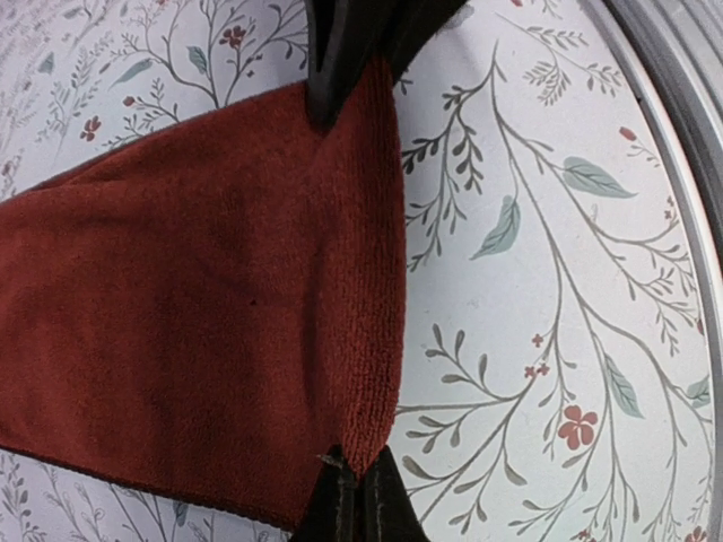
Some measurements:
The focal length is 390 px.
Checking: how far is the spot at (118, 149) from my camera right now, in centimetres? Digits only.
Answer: 15.4
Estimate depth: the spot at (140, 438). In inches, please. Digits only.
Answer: 4.9
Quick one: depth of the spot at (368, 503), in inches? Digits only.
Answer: 2.6
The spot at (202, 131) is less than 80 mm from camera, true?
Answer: No
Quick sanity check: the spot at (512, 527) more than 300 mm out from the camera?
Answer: No
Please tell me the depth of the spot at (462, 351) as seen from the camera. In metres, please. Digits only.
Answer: 0.124
